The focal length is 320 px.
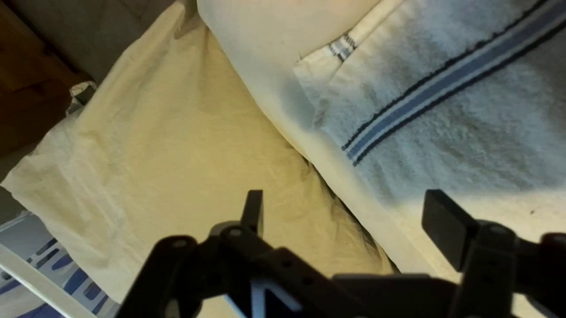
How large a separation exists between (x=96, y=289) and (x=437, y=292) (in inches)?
25.07

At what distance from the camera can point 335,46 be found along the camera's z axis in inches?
7.60

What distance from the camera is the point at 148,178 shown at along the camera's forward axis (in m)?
0.35

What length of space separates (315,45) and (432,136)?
9.0 cm

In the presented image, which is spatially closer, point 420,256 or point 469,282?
point 469,282

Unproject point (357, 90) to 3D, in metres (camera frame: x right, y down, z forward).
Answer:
(0.046, -0.044, 0.202)

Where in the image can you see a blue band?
[442, 86]

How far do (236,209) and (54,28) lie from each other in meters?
1.72

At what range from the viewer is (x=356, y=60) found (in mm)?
190

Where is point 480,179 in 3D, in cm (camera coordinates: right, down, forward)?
(11.3, 1.1, 18.7)

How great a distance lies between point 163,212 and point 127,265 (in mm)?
118

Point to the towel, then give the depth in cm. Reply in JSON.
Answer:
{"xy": [468, 133], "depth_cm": 17.5}

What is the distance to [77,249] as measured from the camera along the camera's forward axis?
45.8cm

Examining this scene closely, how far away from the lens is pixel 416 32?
0.16 meters

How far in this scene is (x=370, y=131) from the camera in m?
0.22

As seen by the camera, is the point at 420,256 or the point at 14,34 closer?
the point at 420,256

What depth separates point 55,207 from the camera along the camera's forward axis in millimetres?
450

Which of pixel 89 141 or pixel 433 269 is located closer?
pixel 433 269

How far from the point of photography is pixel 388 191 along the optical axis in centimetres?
24.1
